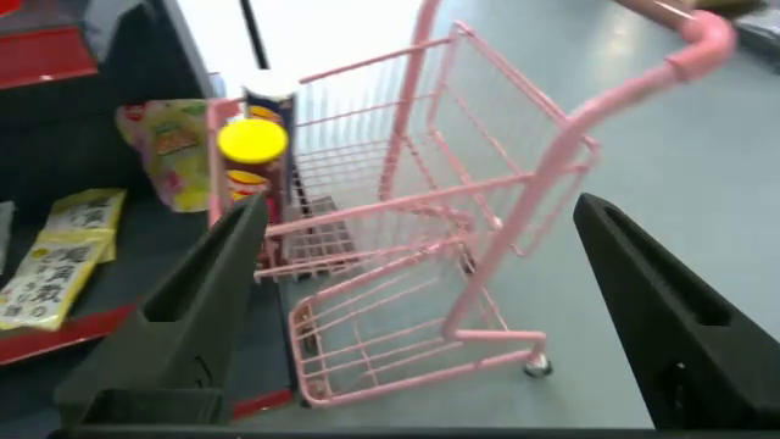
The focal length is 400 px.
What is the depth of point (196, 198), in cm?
73.6
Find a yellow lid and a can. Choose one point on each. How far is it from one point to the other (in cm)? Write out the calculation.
Yellow lid: at (252, 139), depth ~ 41.0 cm
Can: at (272, 85), depth ~ 49.7 cm
Gap in the image plane ~ 8.5 cm
Depth gap = 49.7 - 41.0 = 8.7 cm
Distance = sqrt(gap in the image plane**2 + depth gap**2) = sqrt(8.5**2 + 8.7**2) = 12.2 cm
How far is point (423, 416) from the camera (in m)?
1.058
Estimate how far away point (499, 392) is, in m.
1.103
